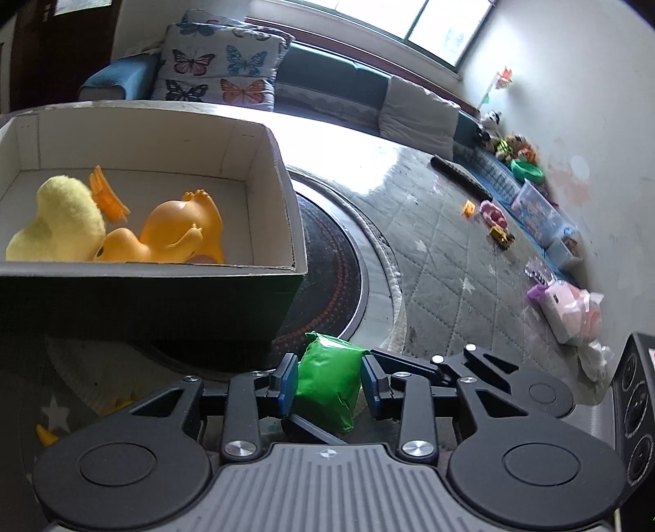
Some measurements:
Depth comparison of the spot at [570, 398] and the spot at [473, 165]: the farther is the spot at [473, 165].
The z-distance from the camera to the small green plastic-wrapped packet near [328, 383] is 14.7 centimeters.
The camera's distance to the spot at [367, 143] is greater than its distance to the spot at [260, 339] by 33.3 centimeters.
